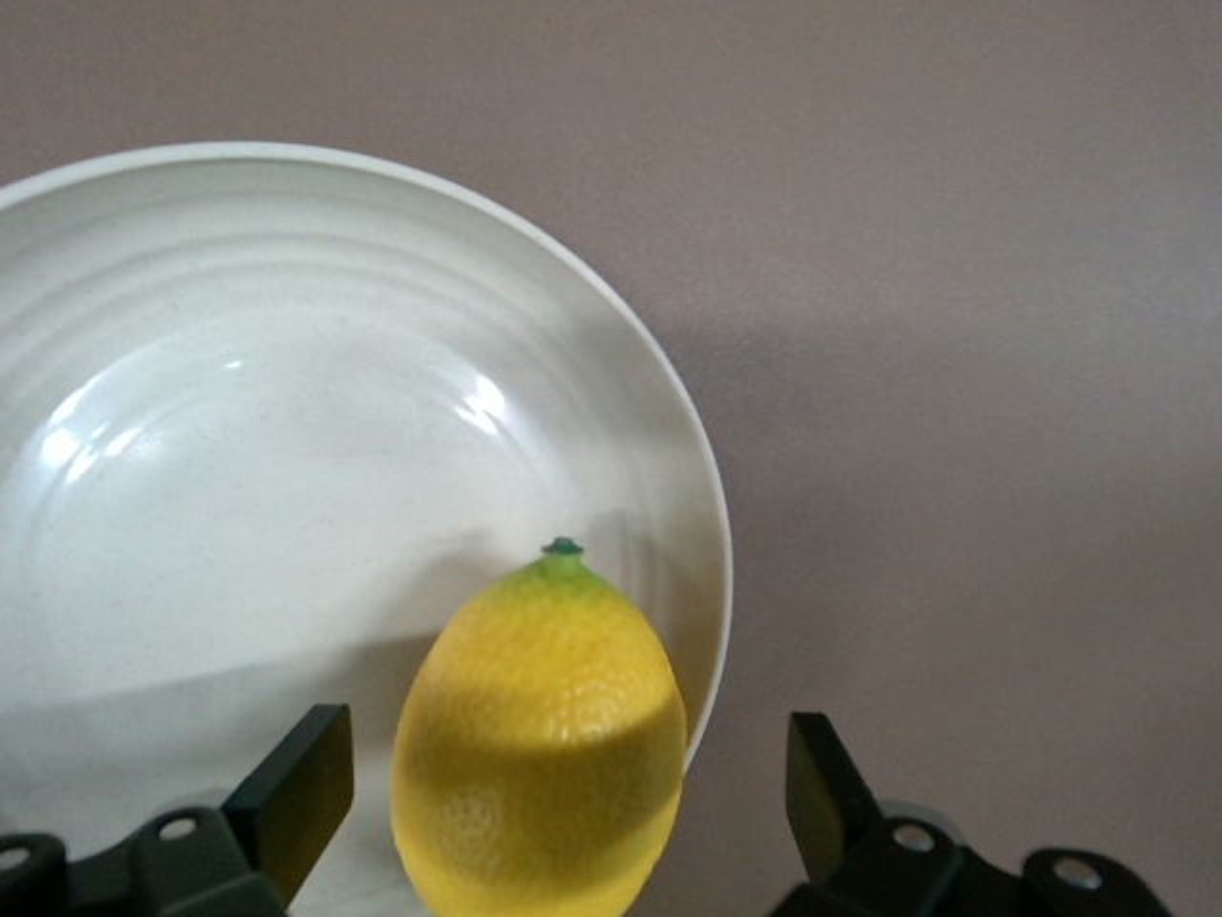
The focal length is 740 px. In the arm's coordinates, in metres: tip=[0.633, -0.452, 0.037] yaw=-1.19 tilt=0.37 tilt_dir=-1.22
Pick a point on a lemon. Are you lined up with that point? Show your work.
Lemon: at (541, 742)
Spot straight below the gripper: (570, 746)
Error right in the image ≈ -0.013 m
Error up in the image ≈ 0.015 m
Image right, in the arm's axes = (cos(yaw), sin(yaw)) = (cos(-1.19), sin(-1.19)) = (0.372, -0.928)
Image up, in the arm's axes = (-sin(yaw), cos(yaw)) = (0.928, 0.372)
Move = error right × image right + error up × image up = -0.013 × (0.372, -0.928) + 0.015 × (0.928, 0.372) = (0.009, 0.018) m
Goal = tip + move = (0.633, -0.452) + (0.009, 0.018) = (0.642, -0.434) m
Length of the move = √(0.009² + 0.018²) = 0.02012 m
Lined up (within 0.02 m)? 0.02012 ≥ 0.02, so no
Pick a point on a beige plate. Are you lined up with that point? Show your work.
Beige plate: at (287, 440)
Spot straight below the gripper: (570, 746)
Error right in the image ≈ -0.056 m
Error up in the image ≈ 0.069 m
Image right, in the arm's axes = (cos(yaw), sin(yaw)) = (cos(-1.19), sin(-1.19)) = (0.372, -0.928)
Image up, in the arm's axes = (-sin(yaw), cos(yaw)) = (0.928, 0.372)
Move = error right × image right + error up × image up = -0.056 × (0.372, -0.928) + 0.069 × (0.928, 0.372) = (0.043, 0.078) m
Goal = tip + move = (0.633, -0.452) + (0.043, 0.078) = (0.676, -0.374) m
Length of the move = √(0.043² + 0.078²) = 0.089 m
Lined up (within 0.02 m)? 0.089 ≥ 0.02, so no
